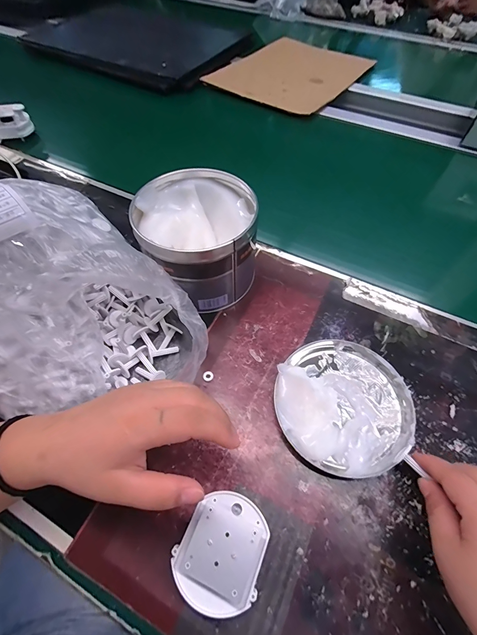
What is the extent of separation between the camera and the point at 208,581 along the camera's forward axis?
19.7cm

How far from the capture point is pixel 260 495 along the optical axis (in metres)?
0.260

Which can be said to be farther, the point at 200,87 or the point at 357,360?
the point at 200,87

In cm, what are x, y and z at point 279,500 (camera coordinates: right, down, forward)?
(3.5, 15.5, 25.8)

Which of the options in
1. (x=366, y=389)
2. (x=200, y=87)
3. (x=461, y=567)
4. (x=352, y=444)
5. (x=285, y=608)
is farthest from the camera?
(x=200, y=87)

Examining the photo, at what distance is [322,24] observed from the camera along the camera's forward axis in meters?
0.977

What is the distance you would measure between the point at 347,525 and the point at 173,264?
10.67 inches

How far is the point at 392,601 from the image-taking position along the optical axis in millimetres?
223

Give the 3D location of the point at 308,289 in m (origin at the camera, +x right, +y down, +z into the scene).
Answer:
(0.087, -0.035, 0.377)

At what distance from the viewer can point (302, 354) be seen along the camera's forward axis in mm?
327

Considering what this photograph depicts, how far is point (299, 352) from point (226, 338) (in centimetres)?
8.0

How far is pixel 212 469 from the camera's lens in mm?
270

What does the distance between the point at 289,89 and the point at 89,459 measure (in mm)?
814

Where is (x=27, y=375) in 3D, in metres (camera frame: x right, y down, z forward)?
(-0.194, 0.053, 0.279)

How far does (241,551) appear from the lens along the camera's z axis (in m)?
0.206

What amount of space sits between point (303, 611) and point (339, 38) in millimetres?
1545

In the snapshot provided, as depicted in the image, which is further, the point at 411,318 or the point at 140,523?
the point at 411,318

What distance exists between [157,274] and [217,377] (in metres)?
0.120

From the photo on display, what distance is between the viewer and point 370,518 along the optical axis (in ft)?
0.822

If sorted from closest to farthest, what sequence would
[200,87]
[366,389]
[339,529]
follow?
[339,529] → [366,389] → [200,87]

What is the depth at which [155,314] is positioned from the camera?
0.336 metres

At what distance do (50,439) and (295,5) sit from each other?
1.285 m
